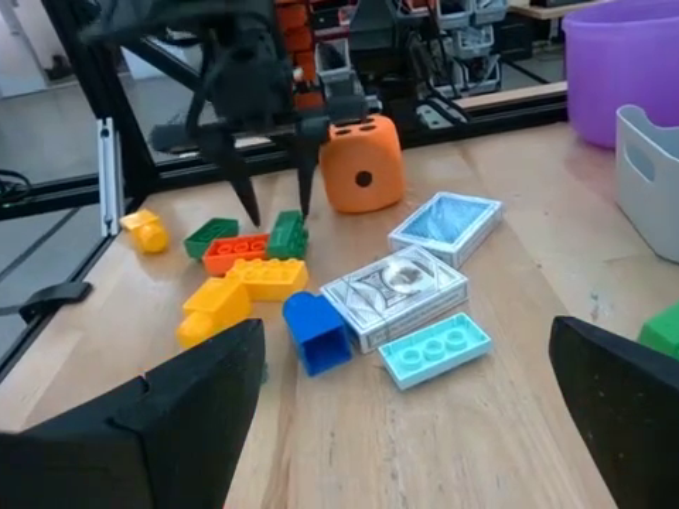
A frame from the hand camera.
### The spot at (156,61) or the spot at (429,313): which one is nearer the camera?
spot at (429,313)

### The spot at (529,475) or the spot at (160,236): which one is nearer the camera?
spot at (529,475)

### The spot at (166,448) or the spot at (364,383): which one is nearer the camera?
spot at (166,448)

### Give the 3D distance separating the spot at (429,313) and the spot at (160,236). Measure in millimeters. Number only.
301

### please estimate depth for the spot at (0,358)
Measure in millimeters. Number only.
381

